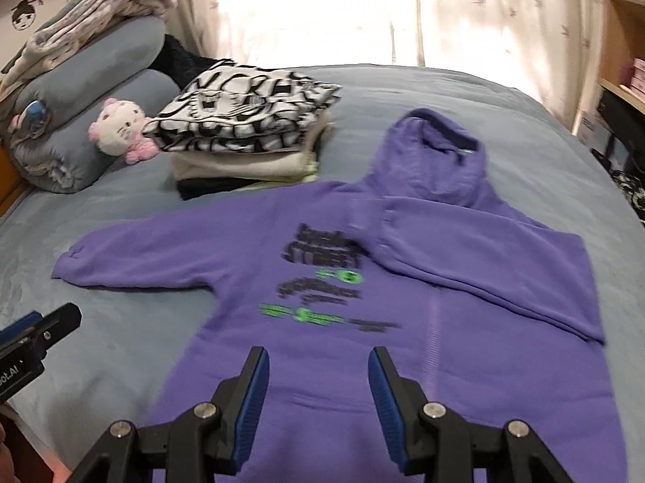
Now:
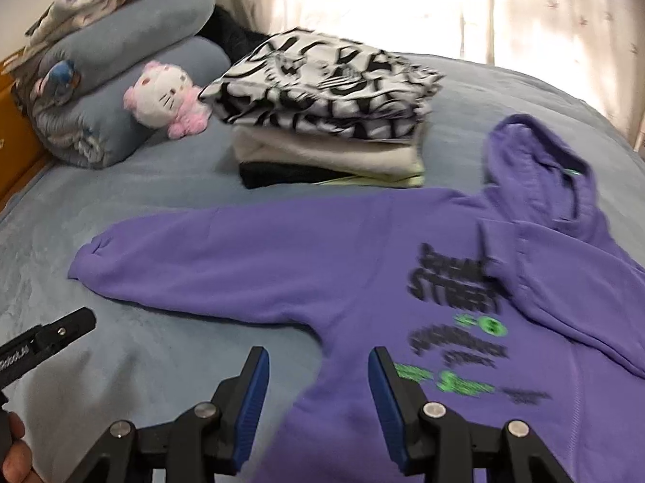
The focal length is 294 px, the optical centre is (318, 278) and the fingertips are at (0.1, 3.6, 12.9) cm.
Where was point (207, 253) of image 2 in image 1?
[150, 247]
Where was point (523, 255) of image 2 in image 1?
[387, 222]
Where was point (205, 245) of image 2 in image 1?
[149, 242]
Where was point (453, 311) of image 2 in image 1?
[316, 268]
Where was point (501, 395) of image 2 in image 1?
[350, 324]
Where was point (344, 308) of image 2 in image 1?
[232, 270]
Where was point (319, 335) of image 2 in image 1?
[214, 290]
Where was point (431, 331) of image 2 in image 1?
[296, 282]
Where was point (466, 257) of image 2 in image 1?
[336, 230]
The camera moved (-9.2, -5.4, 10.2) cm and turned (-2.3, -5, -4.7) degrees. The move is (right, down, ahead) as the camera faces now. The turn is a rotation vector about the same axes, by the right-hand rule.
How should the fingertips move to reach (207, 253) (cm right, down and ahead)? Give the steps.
Match in image 1: (150, 247)
Lens distortion: too large to triangulate
Depth ≈ 30.5 cm
Right of the camera ≈ -12.1 cm
Down from the camera ≈ -2.7 cm
Offset = (right, down, depth) - fingertips = (-12.1, -2.7, 30.5) - (0.1, 3.6, 12.9) = (-12.2, -6.3, 17.6) cm
Would the fingertips close on that exact spot? no
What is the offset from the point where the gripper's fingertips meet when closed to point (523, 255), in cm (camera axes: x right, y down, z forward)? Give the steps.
Match in image 1: (387, 222)
Lens distortion: too large to triangulate
Depth ≈ 25.8 cm
Right of the camera ≈ 21.9 cm
Down from the camera ≈ -2.4 cm
Offset = (right, down, depth) - fingertips = (21.9, -2.4, 25.8) - (0.1, 3.6, 12.9) = (21.8, -6.0, 12.9) cm
Would the fingertips close on that exact spot? no
